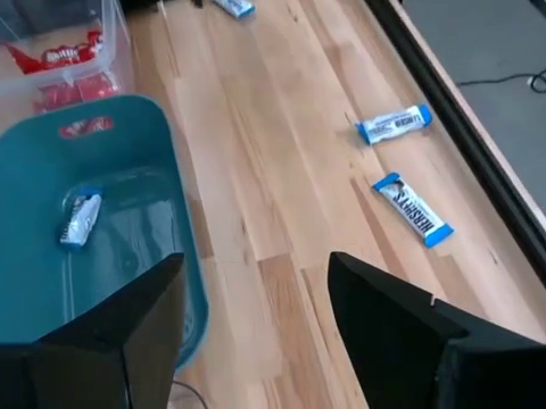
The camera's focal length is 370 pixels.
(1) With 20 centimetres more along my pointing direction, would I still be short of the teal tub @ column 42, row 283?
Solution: Yes.
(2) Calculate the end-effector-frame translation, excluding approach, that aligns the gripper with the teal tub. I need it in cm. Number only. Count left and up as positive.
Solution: [+20.8, -16.0]
